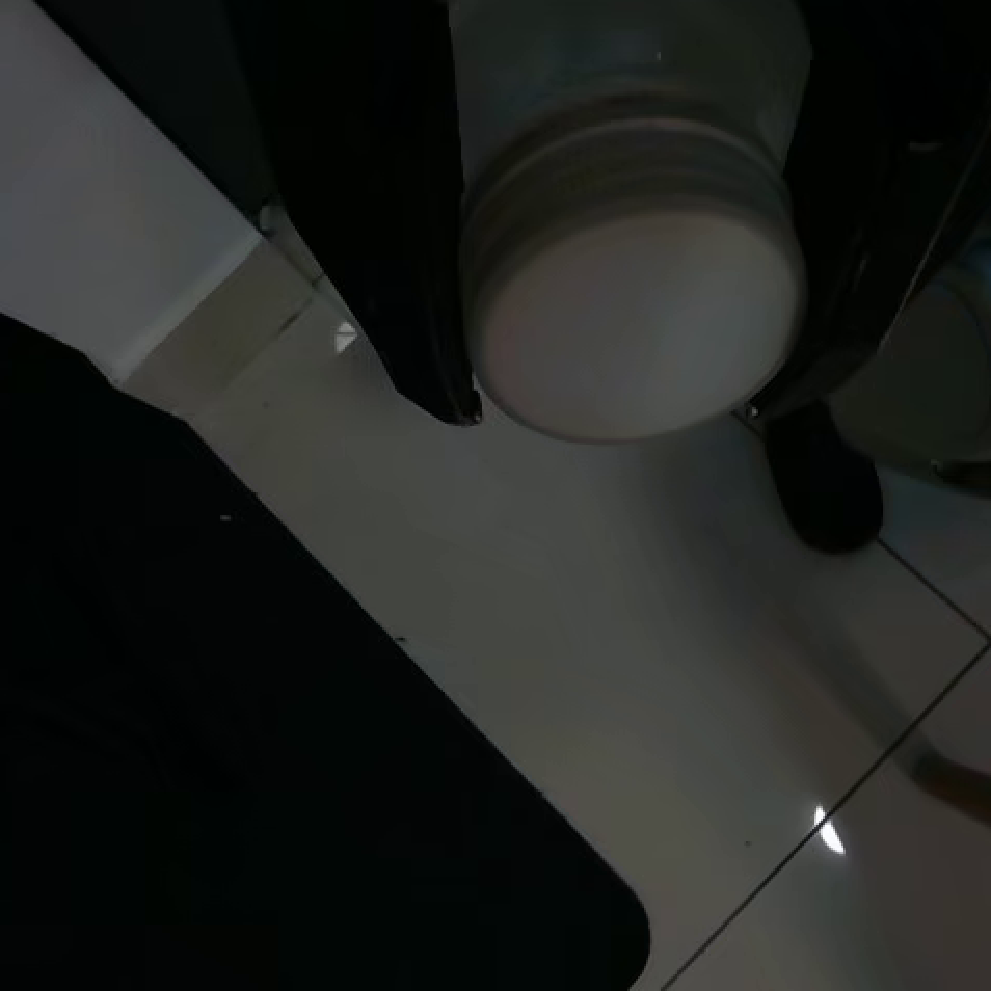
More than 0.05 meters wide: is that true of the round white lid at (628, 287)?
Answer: No
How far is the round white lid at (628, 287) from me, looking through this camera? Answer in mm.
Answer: 72 millimeters
